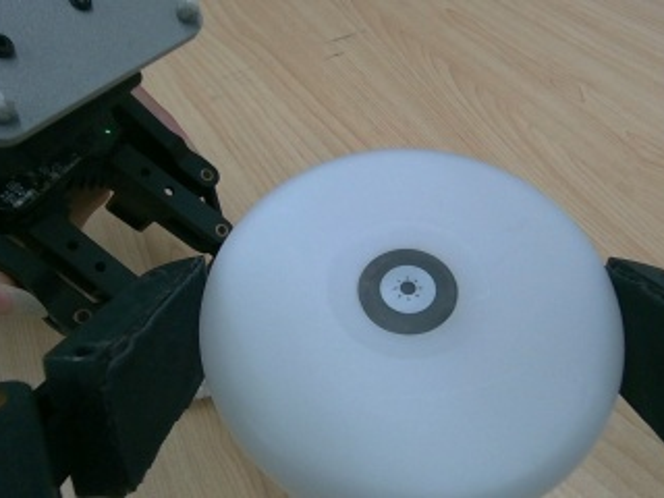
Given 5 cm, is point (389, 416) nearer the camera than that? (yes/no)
No
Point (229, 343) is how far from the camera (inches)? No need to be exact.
Roughly 3 in
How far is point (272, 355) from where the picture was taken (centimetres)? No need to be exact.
Roughly 7 cm
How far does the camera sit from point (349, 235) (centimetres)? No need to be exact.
Roughly 8 cm
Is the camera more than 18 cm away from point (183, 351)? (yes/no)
No
